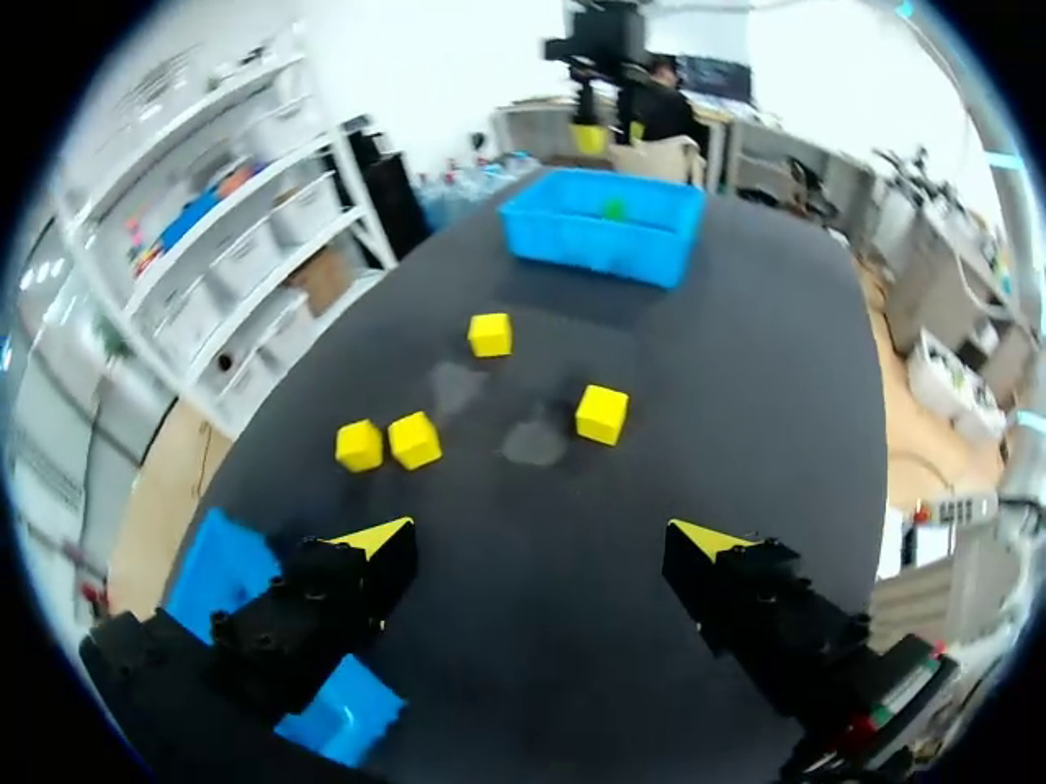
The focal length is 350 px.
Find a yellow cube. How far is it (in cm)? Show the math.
Location: (605, 407)
Endpoints: (592, 438), (609, 389)
Size in pixels = sqrt((609 - 592)**2 + (438 - 389)**2) = 52 px
True size ~ 4.0 cm
Distance from the camera = focal length * true size / size in pixels = 350 * 4.0 / 52 = 26.9 cm
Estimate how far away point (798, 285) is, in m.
0.35
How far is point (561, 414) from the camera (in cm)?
28.8
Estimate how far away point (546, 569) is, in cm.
21.7
